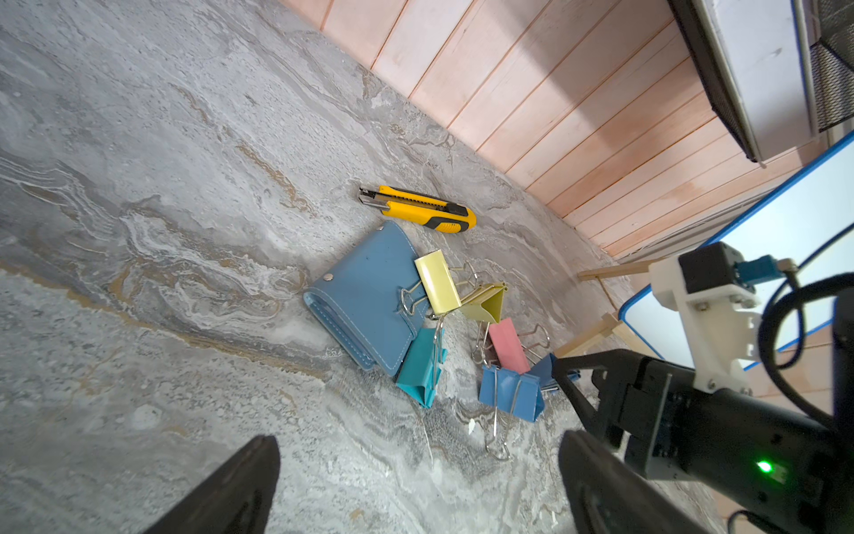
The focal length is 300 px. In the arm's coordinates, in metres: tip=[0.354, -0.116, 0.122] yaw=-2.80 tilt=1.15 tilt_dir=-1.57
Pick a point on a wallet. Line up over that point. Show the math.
Wallet: pixel (354, 297)
Where the gripper would land: (302, 458)
Offset right in the picture ≈ 0.008 m
Offset up in the picture ≈ 0.087 m
Picture right, in the arm's axes = (cos(yaw), sin(yaw)) = (cos(-2.80), sin(-2.80)) = (-0.942, -0.335)
Picture up, in the arm's axes = (-sin(yaw), cos(yaw)) = (0.335, -0.942)
Move = offset right * picture right + offset up * picture up = 0.008 * (-0.942, -0.335) + 0.087 * (0.335, -0.942) = (0.022, -0.085) m
Goal = tip + move = (0.354, -0.116) + (0.022, -0.085) = (0.376, -0.201) m
Length of the move = sqrt(0.022^2 + (-0.085)^2) = 0.088 m
Lined up before the move (within 0.02 m)? 0.088 >= 0.02, so no
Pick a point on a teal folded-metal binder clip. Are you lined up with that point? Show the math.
Teal folded-metal binder clip: pixel (419, 375)
Where the gripper would land: (302, 458)
Offset right in the picture ≈ 0.066 m
Offset up in the picture ≈ 0.049 m
Picture right, in the arm's axes = (cos(yaw), sin(yaw)) = (cos(-2.80), sin(-2.80)) = (-0.942, -0.335)
Picture up, in the arm's axes = (-sin(yaw), cos(yaw)) = (0.335, -0.942)
Move = offset right * picture right + offset up * picture up = 0.066 * (-0.942, -0.335) + 0.049 * (0.335, -0.942) = (-0.046, -0.068) m
Goal = tip + move = (0.354, -0.116) + (-0.046, -0.068) = (0.308, -0.184) m
Length of the move = sqrt((-0.046)^2 + (-0.068)^2) = 0.082 m
Lined up (within 0.02 m)? 0.082 >= 0.02, so no
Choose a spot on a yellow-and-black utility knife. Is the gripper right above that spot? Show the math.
Yellow-and-black utility knife: pixel (431, 212)
Where the gripper would land: (302, 458)
Offset right in the picture ≈ 0.081 m
Offset up in the picture ≈ 0.203 m
Picture right, in the arm's axes = (cos(yaw), sin(yaw)) = (cos(-2.80), sin(-2.80)) = (-0.942, -0.335)
Picture up, in the arm's axes = (-sin(yaw), cos(yaw)) = (0.335, -0.942)
Move = offset right * picture right + offset up * picture up = 0.081 * (-0.942, -0.335) + 0.203 * (0.335, -0.942) = (-0.008, -0.218) m
Goal = tip + move = (0.354, -0.116) + (-0.008, -0.218) = (0.346, -0.334) m
Length of the move = sqrt((-0.008)^2 + (-0.218)^2) = 0.218 m
Lined up (within 0.02 m)? 0.218 >= 0.02, so no
